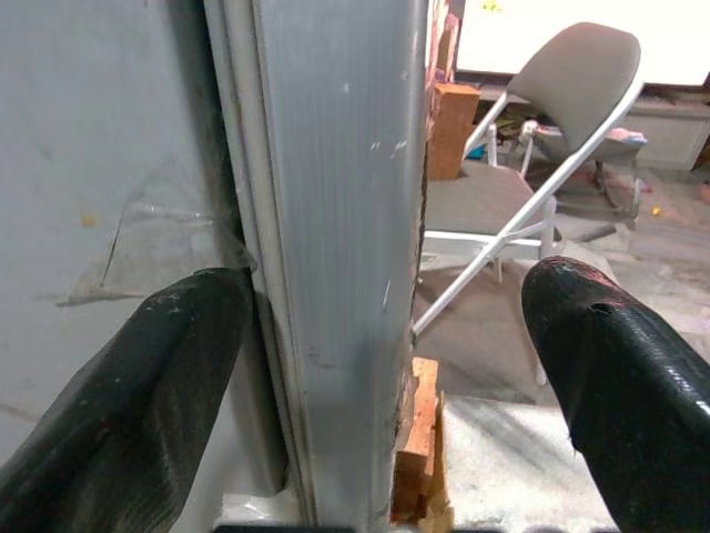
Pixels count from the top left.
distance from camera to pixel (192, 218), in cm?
9.5 cm
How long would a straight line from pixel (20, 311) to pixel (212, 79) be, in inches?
2.9 in
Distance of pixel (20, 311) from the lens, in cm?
10.7 cm
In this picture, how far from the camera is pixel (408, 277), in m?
0.108 m
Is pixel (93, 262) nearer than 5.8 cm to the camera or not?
No
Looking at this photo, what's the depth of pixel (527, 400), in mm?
999 mm
